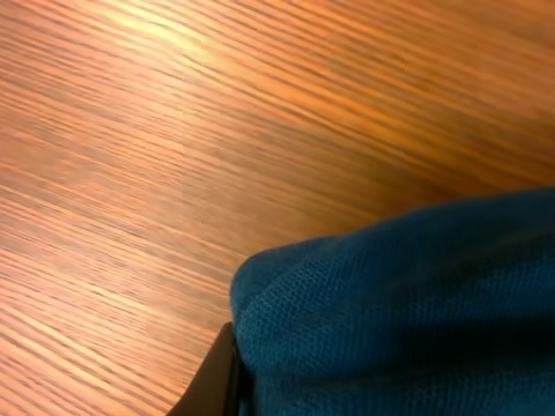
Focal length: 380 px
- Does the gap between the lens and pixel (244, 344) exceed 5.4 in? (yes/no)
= No
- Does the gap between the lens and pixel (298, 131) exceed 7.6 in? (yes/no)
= No
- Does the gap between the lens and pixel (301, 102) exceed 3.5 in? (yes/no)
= Yes
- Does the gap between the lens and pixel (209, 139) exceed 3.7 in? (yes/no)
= Yes
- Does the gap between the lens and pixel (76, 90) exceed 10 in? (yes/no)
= No
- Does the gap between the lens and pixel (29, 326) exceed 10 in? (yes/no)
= No
